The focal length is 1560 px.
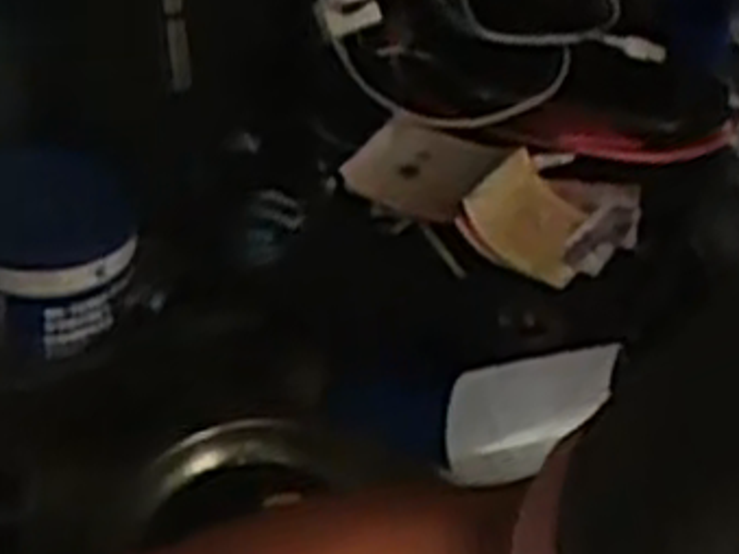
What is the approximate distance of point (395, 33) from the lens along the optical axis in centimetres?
104.9

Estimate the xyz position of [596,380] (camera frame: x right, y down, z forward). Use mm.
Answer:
(119, 54, 815)

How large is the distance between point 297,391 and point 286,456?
48 mm

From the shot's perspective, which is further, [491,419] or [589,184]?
[589,184]

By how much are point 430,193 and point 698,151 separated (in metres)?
0.17

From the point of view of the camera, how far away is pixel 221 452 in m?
0.81

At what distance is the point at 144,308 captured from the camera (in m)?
0.87

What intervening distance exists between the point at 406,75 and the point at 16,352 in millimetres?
356

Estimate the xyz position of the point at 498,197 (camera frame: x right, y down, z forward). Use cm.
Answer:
(7.4, -4.6, 89.8)

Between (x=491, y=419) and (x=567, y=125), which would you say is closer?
(x=491, y=419)

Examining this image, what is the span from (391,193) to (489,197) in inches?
2.84

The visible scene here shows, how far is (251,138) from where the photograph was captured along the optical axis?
3.250 ft

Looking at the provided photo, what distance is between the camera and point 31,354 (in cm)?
85.1

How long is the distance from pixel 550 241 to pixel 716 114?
204mm

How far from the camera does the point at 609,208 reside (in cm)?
92.2

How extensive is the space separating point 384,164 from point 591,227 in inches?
5.19

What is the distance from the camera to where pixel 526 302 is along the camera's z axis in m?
0.85

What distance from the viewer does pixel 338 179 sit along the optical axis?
0.95m

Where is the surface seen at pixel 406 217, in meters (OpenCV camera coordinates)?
(0.022, -0.036, 0.925)

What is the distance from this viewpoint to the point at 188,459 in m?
0.80
